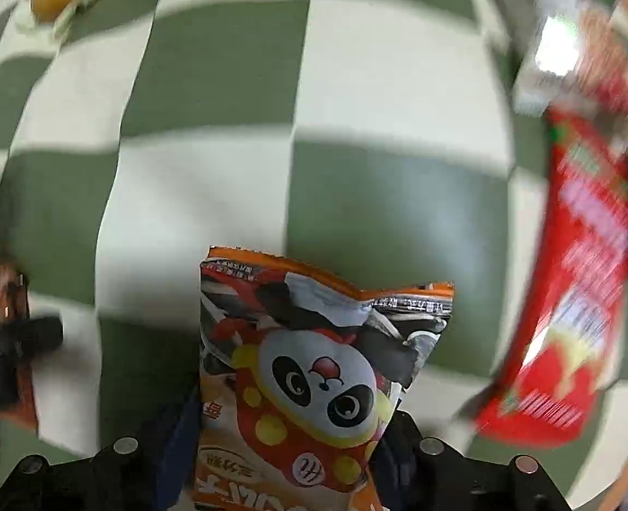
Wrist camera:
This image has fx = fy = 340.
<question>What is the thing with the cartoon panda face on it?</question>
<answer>It's a packaged snack bag, mostly orange and red.</answer>
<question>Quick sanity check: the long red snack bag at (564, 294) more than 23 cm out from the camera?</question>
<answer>No</answer>
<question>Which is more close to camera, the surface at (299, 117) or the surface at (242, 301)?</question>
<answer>The surface at (242, 301)</answer>
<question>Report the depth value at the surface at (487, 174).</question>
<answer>11.9 cm</answer>
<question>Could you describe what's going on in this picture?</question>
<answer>A gripper's dark fingers are at the bottom of the view, on either side of a snack bag with a cartoon panda on it. Everything is on a green and white checkered surface, with a long red package and a shiny clear wrapper over to the right. Parts of other items peek in at the left edge and the top left corner.</answer>
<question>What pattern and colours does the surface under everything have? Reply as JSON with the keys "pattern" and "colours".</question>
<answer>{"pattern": "checkered", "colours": ["green", "white"]}</answer>
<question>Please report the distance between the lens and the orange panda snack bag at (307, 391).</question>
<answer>9.0 cm</answer>
